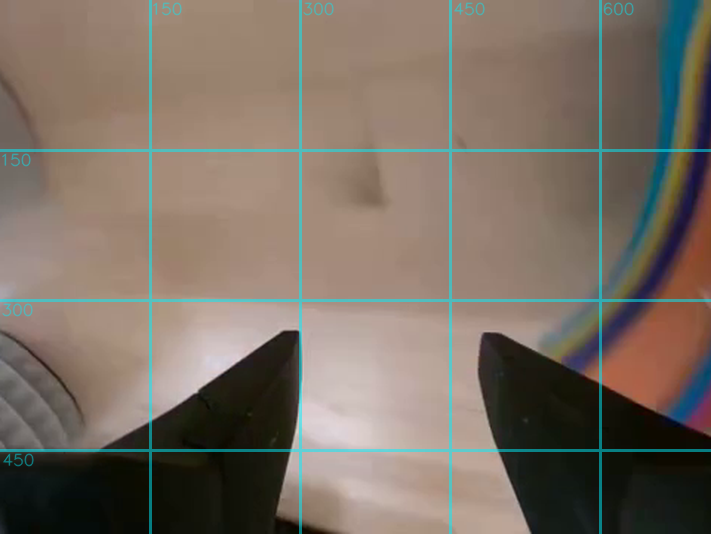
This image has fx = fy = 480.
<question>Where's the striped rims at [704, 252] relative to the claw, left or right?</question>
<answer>right</answer>
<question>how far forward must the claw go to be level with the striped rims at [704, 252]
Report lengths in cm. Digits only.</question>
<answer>3.8</answer>
